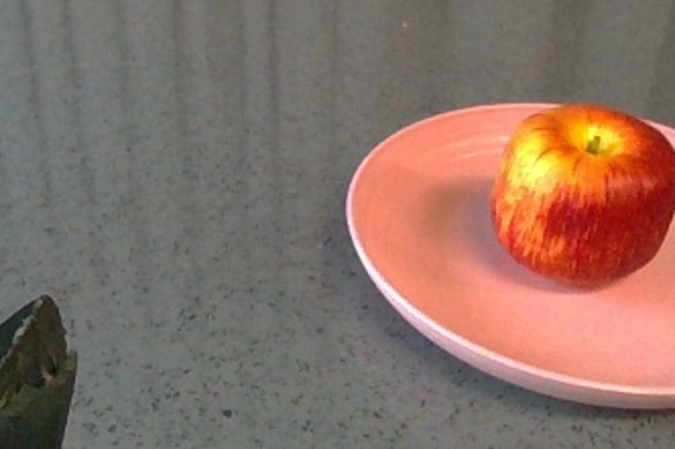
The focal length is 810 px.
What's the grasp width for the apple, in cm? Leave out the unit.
6.7
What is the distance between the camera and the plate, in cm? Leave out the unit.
34.6
